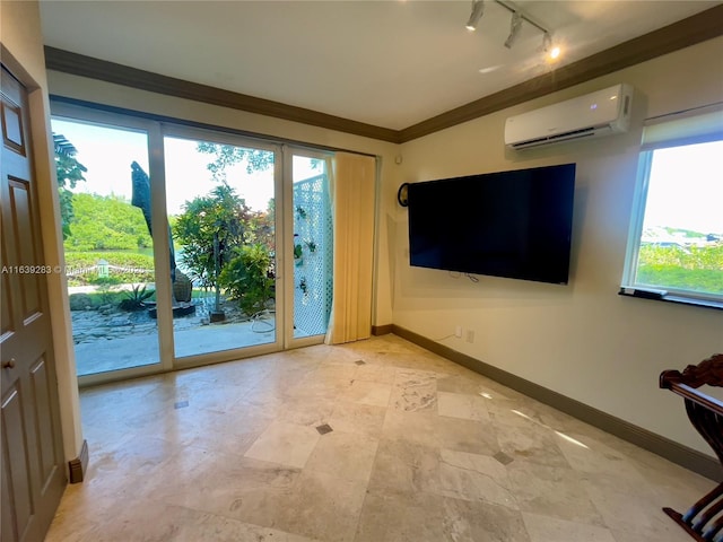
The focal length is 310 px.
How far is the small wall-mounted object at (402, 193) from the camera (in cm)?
382.4
